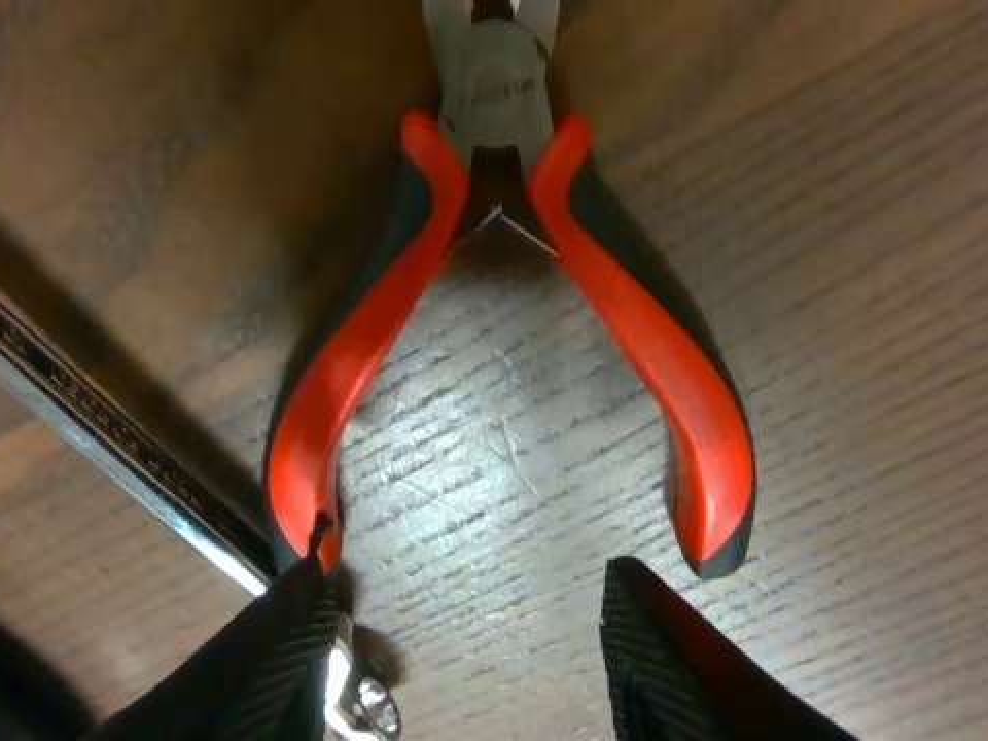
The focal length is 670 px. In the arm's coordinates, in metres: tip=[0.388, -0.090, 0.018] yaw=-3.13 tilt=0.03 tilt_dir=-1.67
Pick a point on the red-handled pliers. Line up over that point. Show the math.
Red-handled pliers: at (492, 50)
Going straight down, the gripper lands at: (464, 496)
Gap right in the picture ≈ 0.004 m
Gap up in the picture ≈ 0.073 m
Picture right, in the arm's axes = (cos(yaw), sin(yaw)) = (cos(-3.13), sin(-3.13)) = (-1.000, -0.012)
Picture up, in the arm's axes = (-sin(yaw), cos(yaw)) = (0.012, -1.000)
Move = gap right × picture right + gap up × picture up = 0.004 × (-1.000, -0.012) + 0.073 × (0.012, -1.000) = (-0.003, -0.073) m
Target = tip + move = (0.388, -0.090) + (-0.003, -0.073) = (0.385, -0.163) m
Length of the move = √((-0.003)² + (-0.073)²) = 0.073 m
Lined up already (within 0.02 m)? 0.073 ≥ 0.02, so no
